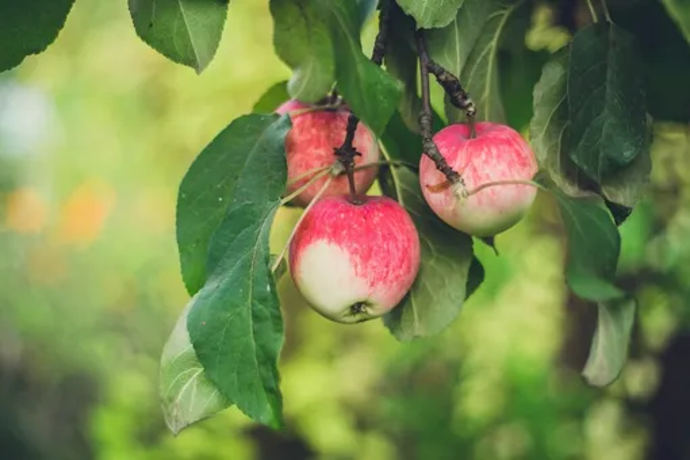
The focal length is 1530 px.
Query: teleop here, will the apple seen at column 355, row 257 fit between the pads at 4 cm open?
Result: no
